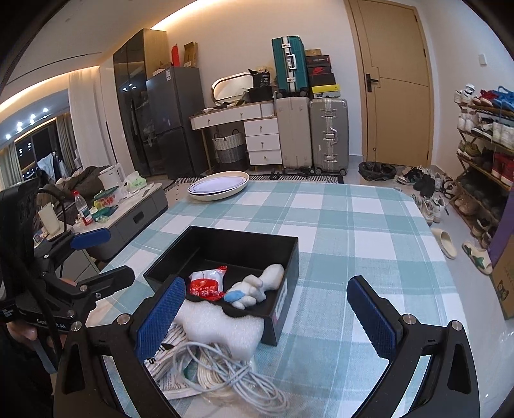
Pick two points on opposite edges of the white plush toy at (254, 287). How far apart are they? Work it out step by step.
Real span ≈ 3.8 cm
Opposite edges: (249, 275), (261, 301)
Span in pixels = √((261 − 249)² + (301 − 275)²) = 29 px
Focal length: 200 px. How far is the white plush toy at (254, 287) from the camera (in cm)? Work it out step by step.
Distance from the camera = focal length × real span ÷ span in pixels = 200 × 3.8 ÷ 29 = 26.2 cm
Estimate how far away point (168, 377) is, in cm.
14.5
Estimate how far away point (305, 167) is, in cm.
185.4
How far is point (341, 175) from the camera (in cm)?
174.7
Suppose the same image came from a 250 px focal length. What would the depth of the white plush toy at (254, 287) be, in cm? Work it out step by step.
Distance from the camera = focal length × real span ÷ span in pixels = 250 × 3.8 ÷ 29 = 32.8 cm
